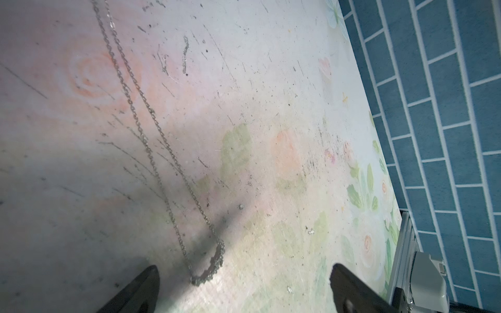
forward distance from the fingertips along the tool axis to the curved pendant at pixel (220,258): 0.020 metres
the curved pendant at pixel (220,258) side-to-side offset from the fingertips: Left 0.017 metres
